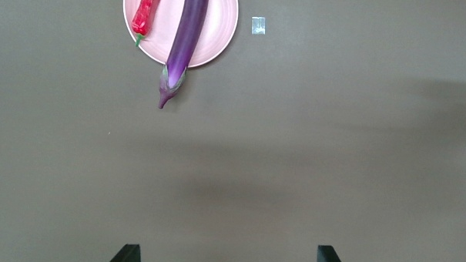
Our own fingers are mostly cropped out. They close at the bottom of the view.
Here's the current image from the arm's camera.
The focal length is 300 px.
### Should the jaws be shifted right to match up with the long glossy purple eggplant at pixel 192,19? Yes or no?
no

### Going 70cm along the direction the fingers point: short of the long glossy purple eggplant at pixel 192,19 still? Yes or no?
no

